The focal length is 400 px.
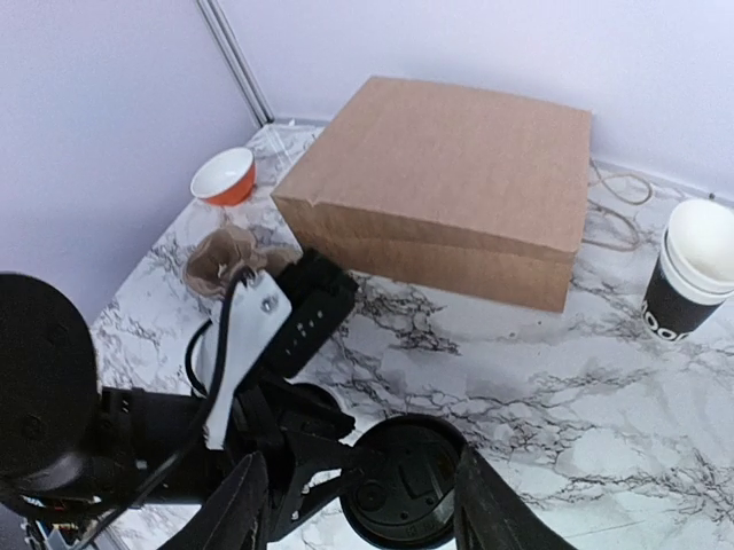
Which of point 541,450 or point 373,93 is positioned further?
point 373,93

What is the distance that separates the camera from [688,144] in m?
0.37

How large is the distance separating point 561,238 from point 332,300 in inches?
8.51

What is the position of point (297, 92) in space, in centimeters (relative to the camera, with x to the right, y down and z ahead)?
(-11.7, -35.0, 71.5)

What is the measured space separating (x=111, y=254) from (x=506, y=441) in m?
0.67

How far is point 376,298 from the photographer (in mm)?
443

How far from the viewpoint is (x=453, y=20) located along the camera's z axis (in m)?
0.44

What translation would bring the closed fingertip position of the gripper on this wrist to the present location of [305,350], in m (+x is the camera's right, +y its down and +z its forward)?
(-0.023, -0.019, 0.068)

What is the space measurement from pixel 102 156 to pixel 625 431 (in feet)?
2.63

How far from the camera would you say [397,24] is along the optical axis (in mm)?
492

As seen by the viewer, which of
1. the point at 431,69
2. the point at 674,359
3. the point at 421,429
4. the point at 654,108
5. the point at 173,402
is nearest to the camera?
the point at 173,402

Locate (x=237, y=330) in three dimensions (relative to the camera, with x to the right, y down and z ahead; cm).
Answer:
(-4.7, 2.3, 15.1)

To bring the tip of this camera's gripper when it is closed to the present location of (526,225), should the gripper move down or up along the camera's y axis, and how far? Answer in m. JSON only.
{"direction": "up", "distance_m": 0.090}

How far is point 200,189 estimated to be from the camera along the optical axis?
0.61 metres

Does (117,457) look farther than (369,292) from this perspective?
No

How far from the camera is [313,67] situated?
0.64 meters

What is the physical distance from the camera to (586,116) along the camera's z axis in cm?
39.7

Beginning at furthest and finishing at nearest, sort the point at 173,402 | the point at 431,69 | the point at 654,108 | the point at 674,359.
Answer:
the point at 431,69, the point at 654,108, the point at 674,359, the point at 173,402

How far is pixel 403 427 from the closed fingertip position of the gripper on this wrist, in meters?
0.14

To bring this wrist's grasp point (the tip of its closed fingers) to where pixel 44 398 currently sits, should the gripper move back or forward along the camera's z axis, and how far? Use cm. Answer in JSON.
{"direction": "back", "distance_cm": 1.8}

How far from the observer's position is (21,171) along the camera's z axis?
44.2 cm

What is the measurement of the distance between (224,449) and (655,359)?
0.38 m

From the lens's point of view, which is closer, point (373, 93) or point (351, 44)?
point (373, 93)

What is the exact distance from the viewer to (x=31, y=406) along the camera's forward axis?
72mm

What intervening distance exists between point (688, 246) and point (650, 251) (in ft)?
0.51

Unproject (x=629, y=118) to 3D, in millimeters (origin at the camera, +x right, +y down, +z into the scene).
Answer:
(355, -200, 407)

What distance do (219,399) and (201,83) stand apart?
2.385 feet
